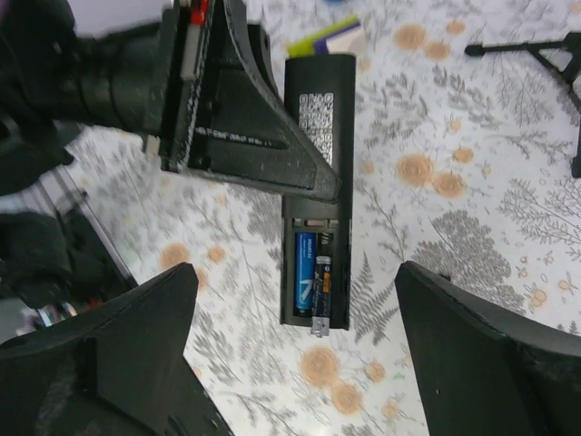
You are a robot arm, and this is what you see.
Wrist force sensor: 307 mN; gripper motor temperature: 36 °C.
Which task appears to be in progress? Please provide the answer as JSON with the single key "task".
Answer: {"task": "inserting or removing batteries in a black handheld device"}
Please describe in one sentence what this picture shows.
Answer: A dark gripper is positioned over a black handheld device with an open compartment, which lies on a light surface with a floral pattern.
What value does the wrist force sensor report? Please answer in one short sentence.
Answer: The wrist force sensor reports 307 mN.
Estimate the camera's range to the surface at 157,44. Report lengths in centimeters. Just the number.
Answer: 21.4
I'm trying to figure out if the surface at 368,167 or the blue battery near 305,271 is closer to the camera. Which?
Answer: blue battery near 305,271
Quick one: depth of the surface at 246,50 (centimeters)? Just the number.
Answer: 20.4
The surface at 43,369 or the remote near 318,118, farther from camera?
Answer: remote near 318,118
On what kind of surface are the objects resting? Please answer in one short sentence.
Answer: The objects are resting on a light surface with a floral pattern.
